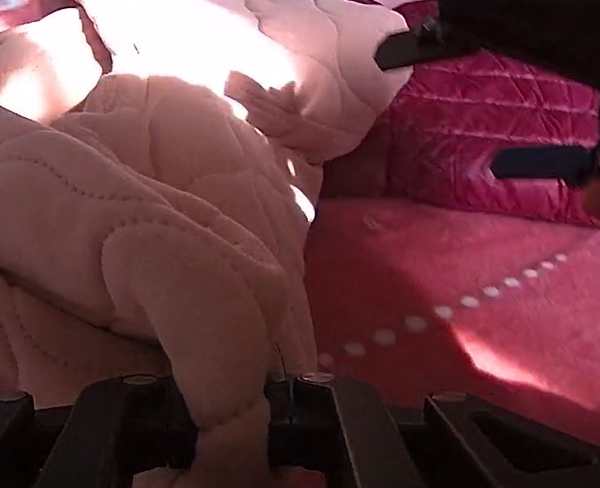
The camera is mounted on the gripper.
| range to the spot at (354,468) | 8 centimeters |
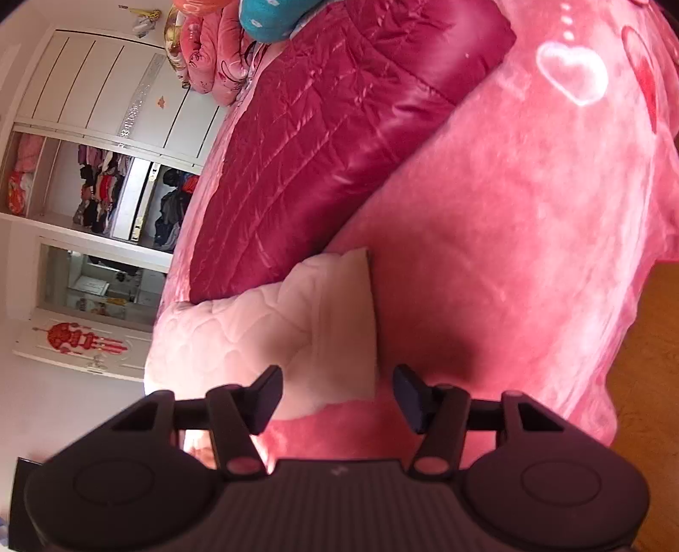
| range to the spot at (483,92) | 14 centimeters |
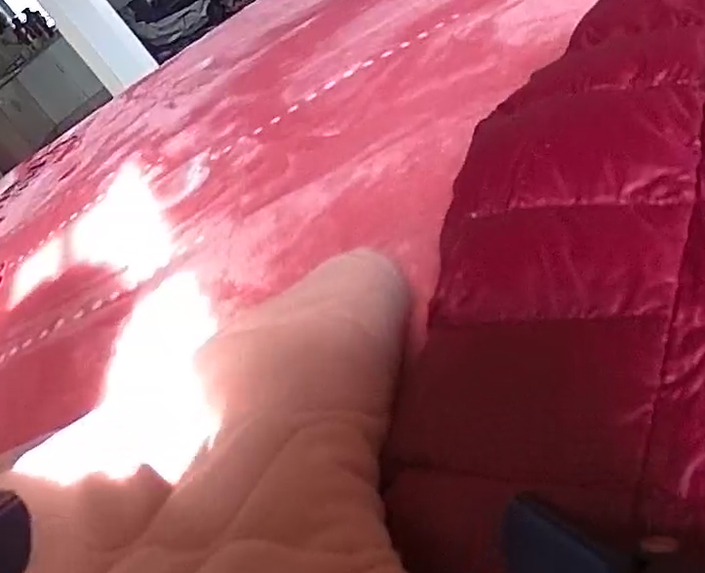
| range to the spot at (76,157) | 109 centimeters |
